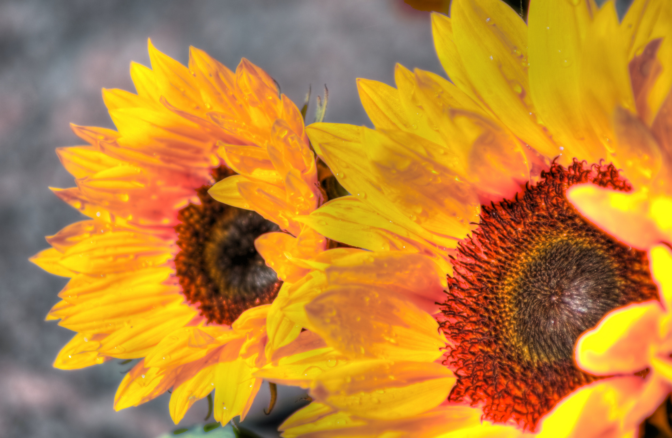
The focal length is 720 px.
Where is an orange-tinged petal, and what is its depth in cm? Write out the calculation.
Location: (400, 179)
Edge pixels: (309, 127), (469, 228)
Span in the image = √((469 − 309)² + (228 − 127)²) = 189 px
True span ≈ 4.6 cm
Depth = focal length × true span ÷ span in the image = 720 × 4.6 ÷ 189 = 17.5 cm
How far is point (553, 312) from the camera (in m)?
0.17
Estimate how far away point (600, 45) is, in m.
0.14
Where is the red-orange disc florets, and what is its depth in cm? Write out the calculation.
Location: (534, 295)
Edge pixels: (484, 414), (595, 166)
Span in the image = √((595 − 484)² + (414 − 166)²) = 272 px
True span ≈ 6.7 cm
Depth = focal length × true span ÷ span in the image = 720 × 6.7 ÷ 272 = 17.7 cm
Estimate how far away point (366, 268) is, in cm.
16.9
